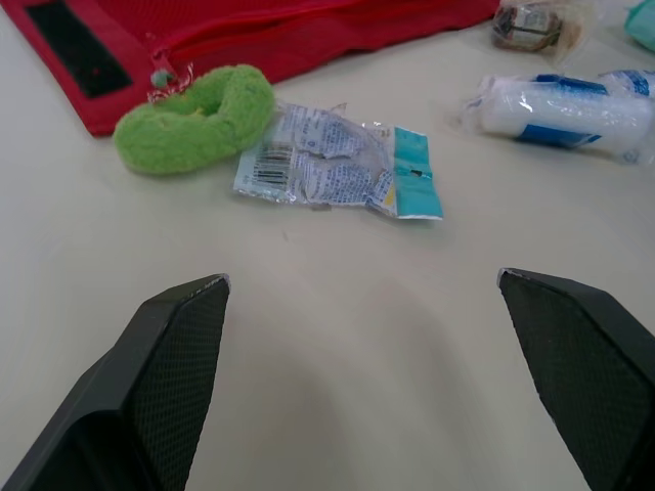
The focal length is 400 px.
Let me know whether pixel x=17, y=29 is farther from the camera than 100 millimeters.
Options: Yes | No
Yes
Of pixel x=439, y=352 and pixel x=580, y=164, which lies nearer to the camera?
Options: pixel x=439, y=352 | pixel x=580, y=164
pixel x=439, y=352
What's the camera-distance offset of pixel x=293, y=117 beyond pixel x=204, y=392?
Options: 37 millimeters | 21 millimeters | 113 millimeters | 65 millimeters
113 millimeters
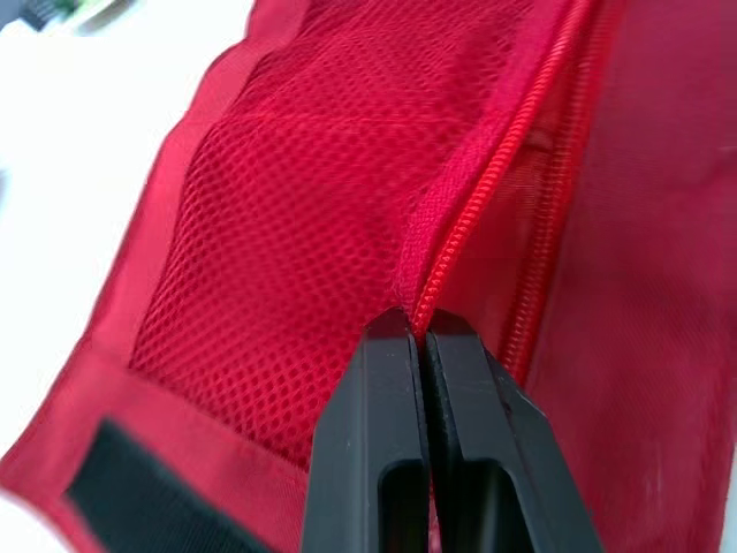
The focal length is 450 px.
Let me know whether pixel x=252, y=411 is farther from the camera than 300 millimeters.
Options: No | Yes
No
Of pixel x=409, y=254 and pixel x=70, y=505, which lies nearer to the camera?
Options: pixel x=70, y=505 | pixel x=409, y=254
pixel x=409, y=254
What's the camera-distance offset of pixel x=202, y=283 beyond pixel x=388, y=247? Measure in mm.
21 millimeters.
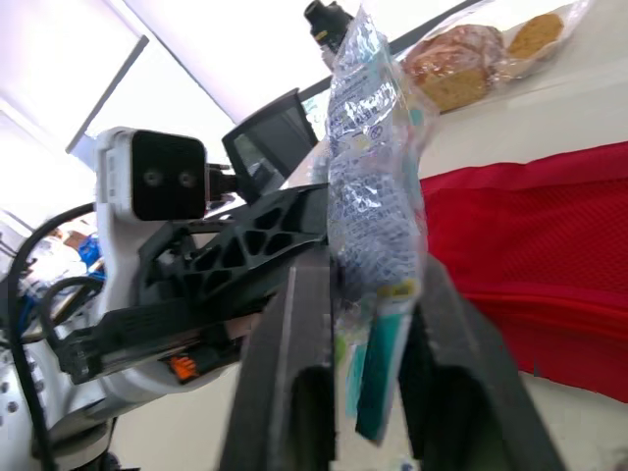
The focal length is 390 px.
Let me know whether pixel x=495, y=58 is farther from the camera than 300 millimeters.
Options: No | Yes
Yes
Of pixel x=477, y=195 and pixel x=520, y=68, which lies nearer to the camera?
Options: pixel x=520, y=68 | pixel x=477, y=195
pixel x=477, y=195
What's the camera-distance offset of pixel x=471, y=164 beyond pixel x=332, y=266?
Options: 318 millimeters | 488 millimeters | 208 millimeters | 136 millimeters
318 millimeters
